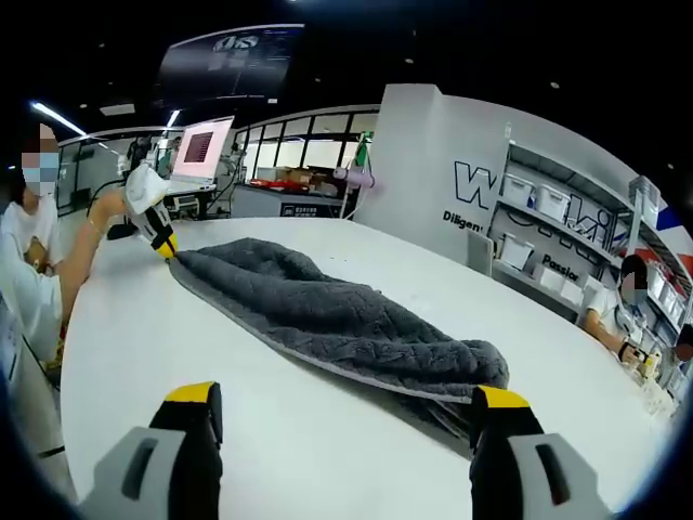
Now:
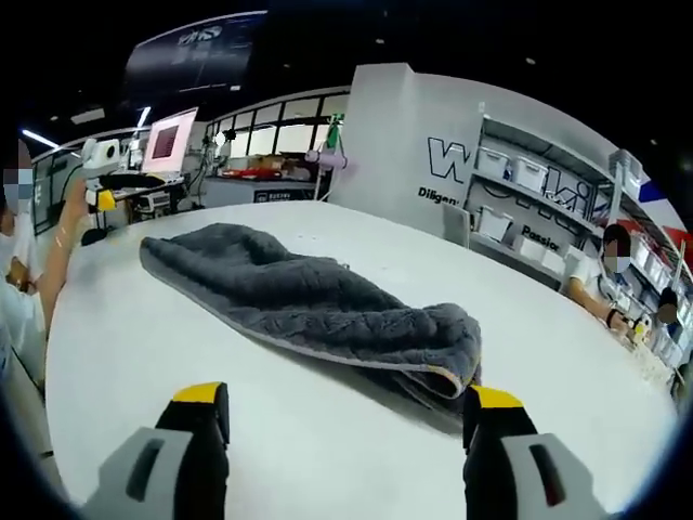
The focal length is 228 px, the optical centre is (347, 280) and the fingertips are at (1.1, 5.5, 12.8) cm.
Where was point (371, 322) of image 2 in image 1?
[421, 356]
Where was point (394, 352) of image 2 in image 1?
[437, 384]
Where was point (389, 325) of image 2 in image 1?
[436, 360]
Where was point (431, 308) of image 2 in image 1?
[471, 345]
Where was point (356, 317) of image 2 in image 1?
[406, 350]
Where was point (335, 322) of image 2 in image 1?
[386, 354]
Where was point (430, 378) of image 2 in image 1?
[461, 409]
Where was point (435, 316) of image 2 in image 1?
[477, 355]
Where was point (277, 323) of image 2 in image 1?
[326, 348]
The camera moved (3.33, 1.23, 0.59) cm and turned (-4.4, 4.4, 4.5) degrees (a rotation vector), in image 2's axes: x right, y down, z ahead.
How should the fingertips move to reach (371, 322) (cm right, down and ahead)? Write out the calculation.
Match in image 1: (421, 356)
Lens distortion: too large to triangulate
Depth by eye ≈ 19.3 cm
Right of the camera = (x - centre x) · depth / focal length = (371 - 347) · 19.3 / 228 = 2.0 cm
Down from the camera = (y - centre y) · depth / focal length = (322 - 280) · 19.3 / 228 = 3.6 cm
From the fingertips = (right, down, depth) - fingertips = (2.0, 3.6, 19.3) - (1.1, 5.5, 12.8) = (0.9, -1.9, 6.5) cm
Between the fingers? no
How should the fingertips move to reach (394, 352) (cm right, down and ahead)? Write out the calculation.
Match in image 1: (437, 384)
Lens distortion: too large to triangulate
Depth by eye ≈ 18.6 cm
Right of the camera ≈ 4.1 cm
Down from the camera ≈ 6.2 cm
From the fingertips = (right, down, depth) - fingertips = (4.1, 6.2, 18.6) - (1.1, 5.5, 12.8) = (3.0, 0.7, 5.8) cm
Between the fingers? no
